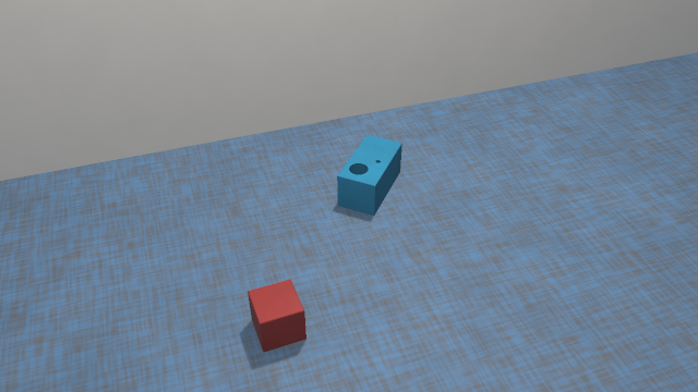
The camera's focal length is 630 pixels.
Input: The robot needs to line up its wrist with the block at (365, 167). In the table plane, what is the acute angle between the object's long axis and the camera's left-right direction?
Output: 67 degrees
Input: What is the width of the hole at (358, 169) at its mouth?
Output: 2 cm
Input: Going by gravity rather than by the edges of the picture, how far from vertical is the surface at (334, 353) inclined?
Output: 90 degrees
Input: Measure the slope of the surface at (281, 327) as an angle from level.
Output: 90 degrees
